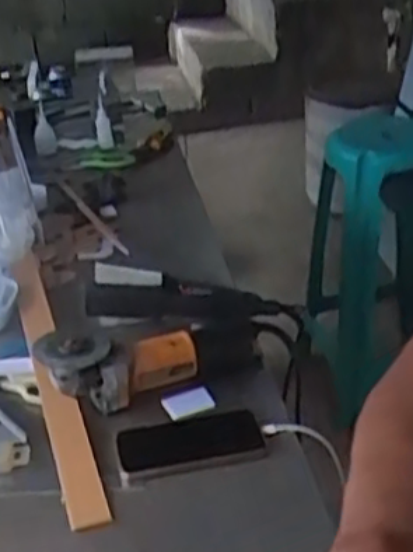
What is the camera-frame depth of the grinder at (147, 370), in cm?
105.3
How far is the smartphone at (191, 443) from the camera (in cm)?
95.8
